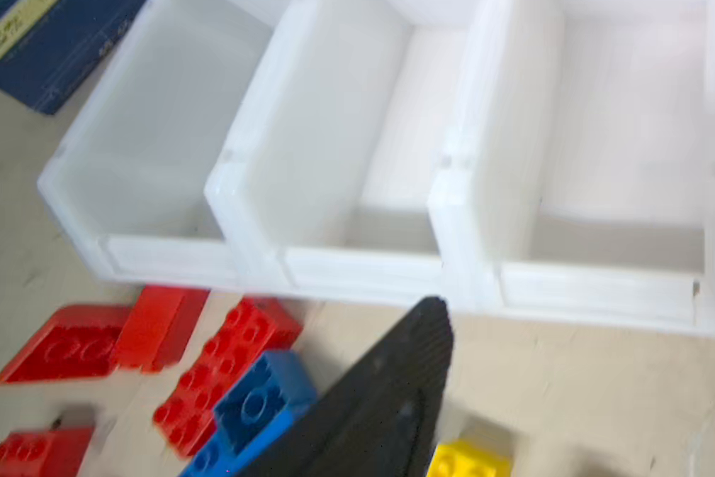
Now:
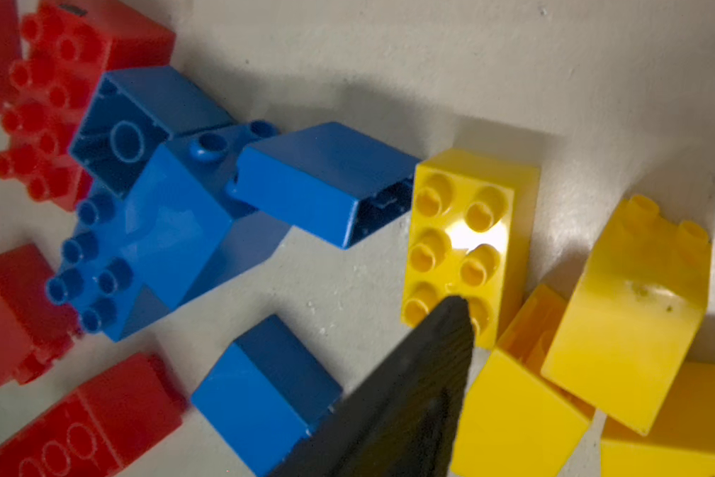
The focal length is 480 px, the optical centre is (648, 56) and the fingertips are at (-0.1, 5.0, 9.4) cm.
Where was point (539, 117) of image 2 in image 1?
[519, 418]
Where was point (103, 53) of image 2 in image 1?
[265, 338]
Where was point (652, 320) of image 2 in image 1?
out of view
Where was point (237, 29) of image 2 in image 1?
[344, 331]
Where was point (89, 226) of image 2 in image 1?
[194, 473]
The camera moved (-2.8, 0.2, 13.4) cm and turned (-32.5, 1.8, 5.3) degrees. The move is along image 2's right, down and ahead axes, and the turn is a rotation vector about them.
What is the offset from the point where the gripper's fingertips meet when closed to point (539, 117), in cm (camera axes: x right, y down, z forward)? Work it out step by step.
Same point in image 1: (519, 418)
Lens distortion: small, but non-square pixels can throw off triangulation
Depth ≈ 15.5 cm
Right of the camera ≈ -3.5 cm
Down from the camera ≈ 1.8 cm
Offset = (right, down, depth) - fingertips = (-3.5, 1.8, 15.5) - (-0.1, 5.0, 9.4) = (-3.4, -3.2, 6.1) cm
Between the fingers? no
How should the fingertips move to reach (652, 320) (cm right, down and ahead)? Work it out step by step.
Same point in image 1: out of view, so can't triangulate
Depth ≈ 12.3 cm
Right of the camera ≈ 0.1 cm
Down from the camera ≈ 6.3 cm
Offset = (right, down, depth) - fingertips = (0.1, 6.3, 12.3) - (-0.1, 5.0, 9.4) = (0.2, 1.3, 2.9) cm
Between the fingers? no
